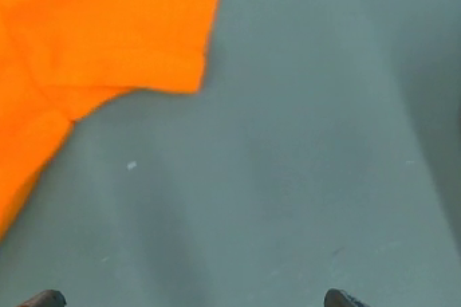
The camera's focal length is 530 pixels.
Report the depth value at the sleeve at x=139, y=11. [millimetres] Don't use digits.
Two hundred eighty-one millimetres.
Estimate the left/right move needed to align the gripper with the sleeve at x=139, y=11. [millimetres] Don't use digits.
Left: thirty-one millimetres.
